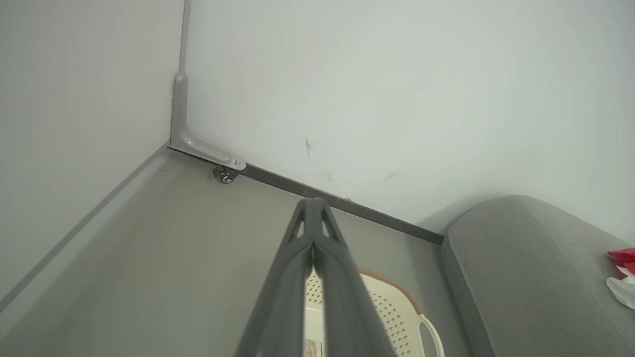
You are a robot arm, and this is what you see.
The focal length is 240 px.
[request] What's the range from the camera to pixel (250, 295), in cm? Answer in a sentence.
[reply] Pixel (250, 295) appears at a camera distance of 49.9 centimeters.
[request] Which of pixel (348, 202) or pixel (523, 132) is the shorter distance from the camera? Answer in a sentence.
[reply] When pixel (348, 202) and pixel (523, 132) are compared by distance to the camera, the closer is pixel (523, 132).
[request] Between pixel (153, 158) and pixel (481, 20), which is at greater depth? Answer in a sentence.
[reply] Depth comparison of pixel (153, 158) and pixel (481, 20): the farther is pixel (153, 158).
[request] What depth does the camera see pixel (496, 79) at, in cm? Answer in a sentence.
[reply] From the lens, pixel (496, 79) is about 52.4 centimeters away.
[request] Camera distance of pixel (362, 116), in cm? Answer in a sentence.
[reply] In camera coordinates, pixel (362, 116) has a depth of 60.6 centimeters.
